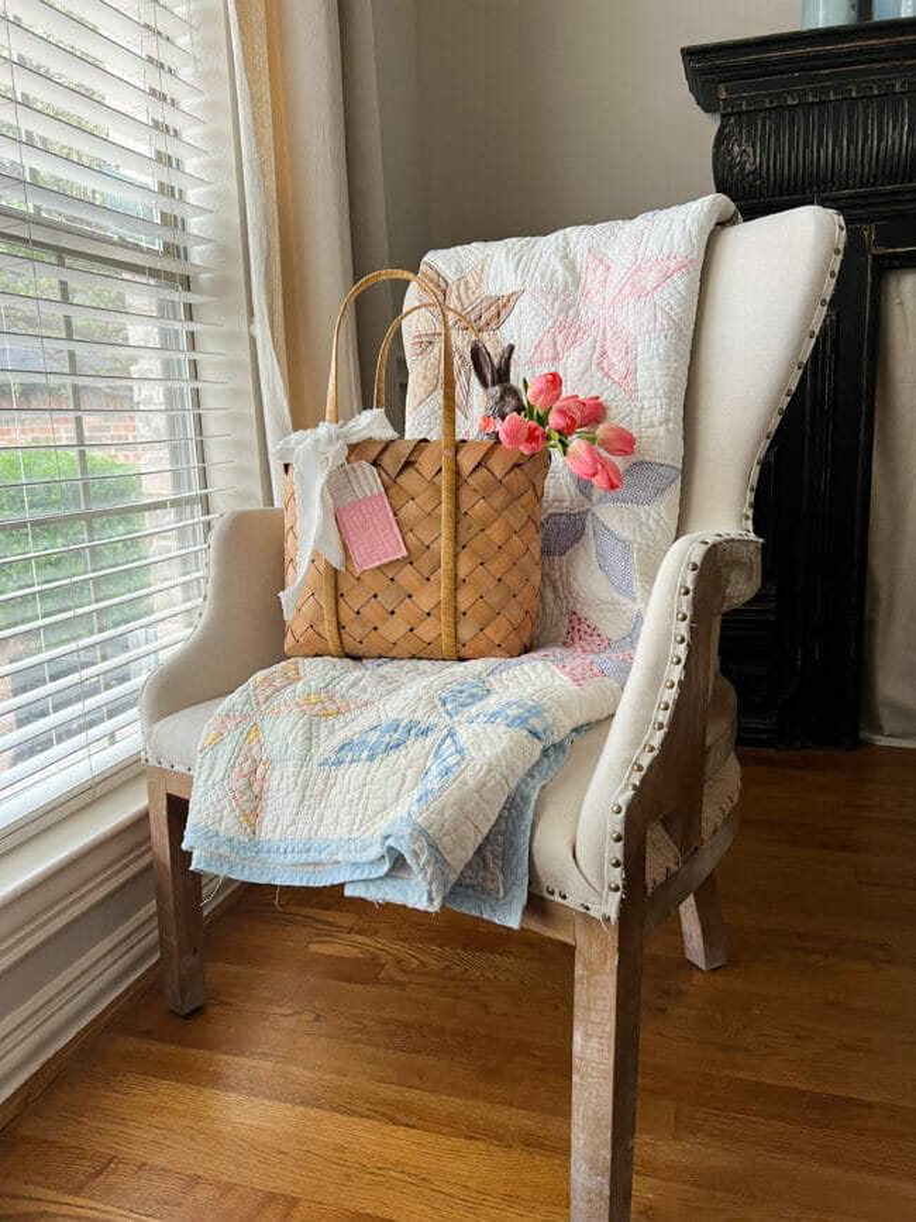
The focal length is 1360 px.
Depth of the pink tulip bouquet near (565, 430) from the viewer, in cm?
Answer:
around 174.7 cm
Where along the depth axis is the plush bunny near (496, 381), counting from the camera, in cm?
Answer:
around 192.0 cm
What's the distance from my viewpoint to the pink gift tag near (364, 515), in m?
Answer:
around 1.760 m
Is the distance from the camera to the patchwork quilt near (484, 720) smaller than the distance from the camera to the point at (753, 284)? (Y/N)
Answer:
Y
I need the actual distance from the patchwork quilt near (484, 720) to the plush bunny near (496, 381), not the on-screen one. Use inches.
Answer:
around 24.4 in
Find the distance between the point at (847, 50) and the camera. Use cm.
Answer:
around 241.5 cm
